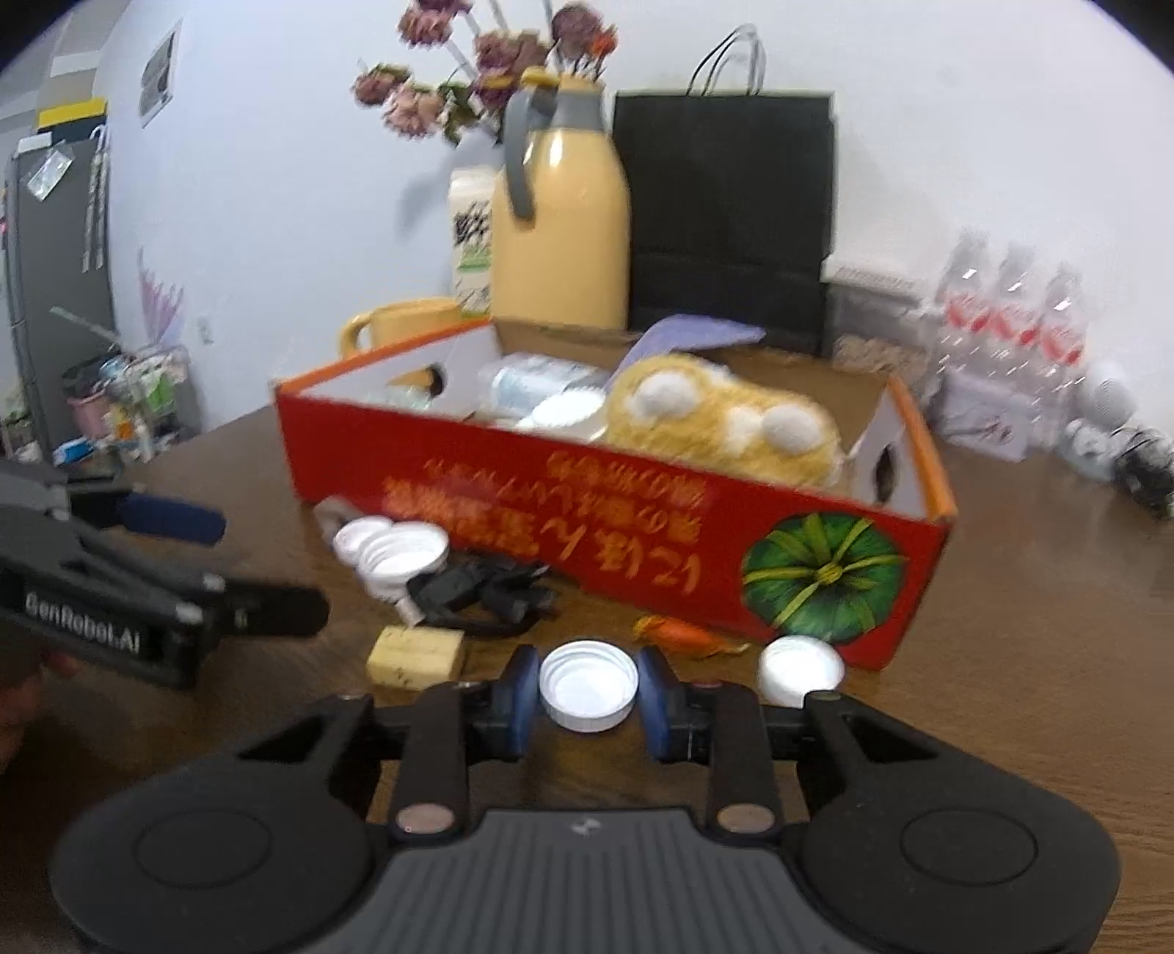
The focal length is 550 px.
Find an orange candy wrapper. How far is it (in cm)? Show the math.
Location: (682, 632)
Opposite edges: (634, 624), (734, 656)
Size in the image = sqrt((734 - 634)**2 + (656 - 624)**2) = 105 px
True size ~ 4.1 cm
Depth = focal length * true size / size in the image = 550 * 4.1 / 105 = 21.5 cm
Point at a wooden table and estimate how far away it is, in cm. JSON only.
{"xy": [1027, 661], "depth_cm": 19.0}
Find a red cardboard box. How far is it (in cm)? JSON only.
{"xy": [588, 514], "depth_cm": 21.0}
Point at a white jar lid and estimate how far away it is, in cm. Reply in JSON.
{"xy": [588, 693], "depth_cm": 12.6}
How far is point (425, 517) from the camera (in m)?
0.251
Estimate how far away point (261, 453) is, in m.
0.364
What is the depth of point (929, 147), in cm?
41.2
